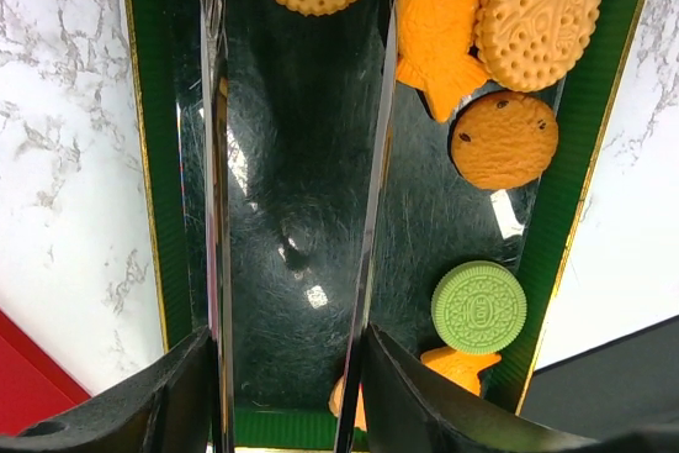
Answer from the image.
- For my lab report, what is the width of the green cookie at pixel (477, 299)? No need to be exact.
- Approximately 2 in.
- Measure the straight-line distance from the green cookie at pixel (477, 299) to the orange cookie at pixel (504, 138). No need to be exact.
- Approximately 3 in.
- please estimate depth for the green cookie at pixel (477, 299)
No need to be exact.
- Approximately 9 in.
